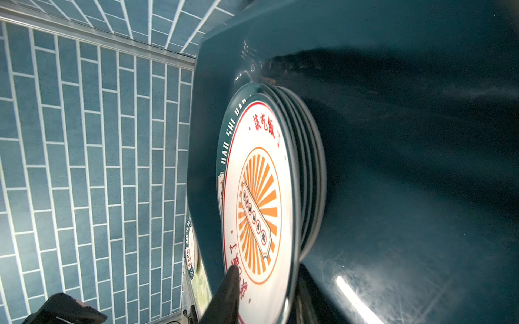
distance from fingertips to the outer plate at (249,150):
4.6 in.
